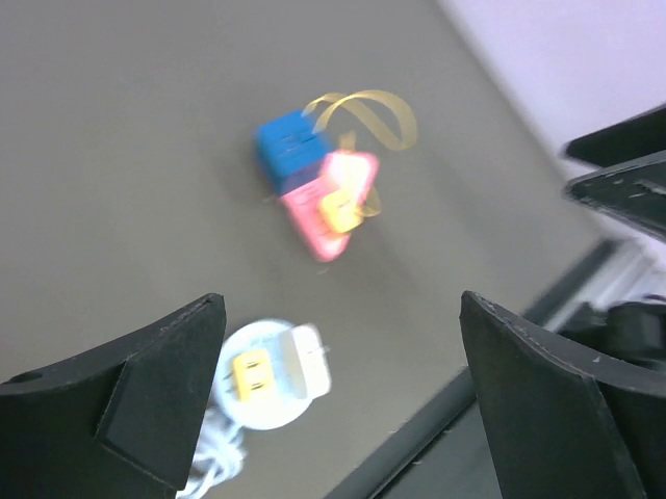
Suppose you tipped the photo onto its side so its top edge faced right. Which of the yellow plug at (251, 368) or the blue cube at (292, 151) would sit nearer the left edge? Answer: the yellow plug
To photograph it on a seamless paper sweep, which of the yellow plug or the blue cube at (292, 151) would need the longer sheet? Answer: the blue cube
In a largest-first ranking, would it be wrong to place the blue cube at (292, 151) ahead of the yellow plug? Answer: no
